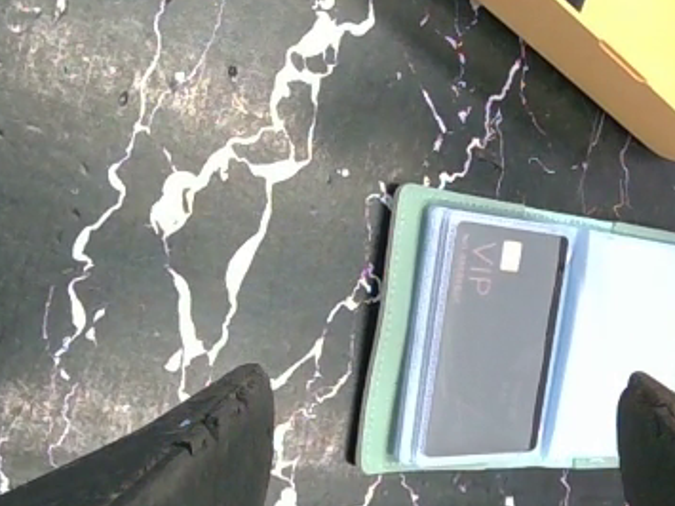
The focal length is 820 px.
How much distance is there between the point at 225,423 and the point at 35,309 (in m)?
0.148

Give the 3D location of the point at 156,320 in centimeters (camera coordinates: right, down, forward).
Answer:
(-5.4, 2.1, 26.3)

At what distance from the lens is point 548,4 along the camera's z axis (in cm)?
26.5

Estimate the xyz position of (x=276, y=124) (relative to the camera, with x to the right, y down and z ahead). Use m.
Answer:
(-0.018, -0.041, 0.273)

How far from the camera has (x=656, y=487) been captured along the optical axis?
110 mm

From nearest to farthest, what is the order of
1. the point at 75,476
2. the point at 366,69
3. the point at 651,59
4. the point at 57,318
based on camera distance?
the point at 75,476
the point at 57,318
the point at 366,69
the point at 651,59

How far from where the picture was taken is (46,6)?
0.799ft

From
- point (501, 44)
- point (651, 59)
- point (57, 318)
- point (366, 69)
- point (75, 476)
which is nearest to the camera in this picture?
point (75, 476)

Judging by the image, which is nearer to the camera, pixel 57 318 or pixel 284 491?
pixel 57 318

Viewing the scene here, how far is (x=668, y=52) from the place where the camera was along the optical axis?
1.083 feet

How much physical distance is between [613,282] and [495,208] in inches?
2.51

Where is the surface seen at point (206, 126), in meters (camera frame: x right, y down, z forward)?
(-0.039, -0.039, 0.264)

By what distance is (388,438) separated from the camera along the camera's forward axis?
293 millimetres

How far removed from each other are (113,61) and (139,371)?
0.093 metres

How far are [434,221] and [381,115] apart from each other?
4.1 centimetres

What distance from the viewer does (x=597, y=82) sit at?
296 mm

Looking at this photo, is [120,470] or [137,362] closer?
[120,470]

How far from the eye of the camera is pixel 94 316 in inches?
10.08

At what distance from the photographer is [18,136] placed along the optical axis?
24.3cm

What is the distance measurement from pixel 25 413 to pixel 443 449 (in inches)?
5.42

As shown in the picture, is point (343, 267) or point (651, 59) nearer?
point (343, 267)

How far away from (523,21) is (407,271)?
0.315 ft

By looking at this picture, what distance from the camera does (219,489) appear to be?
116mm
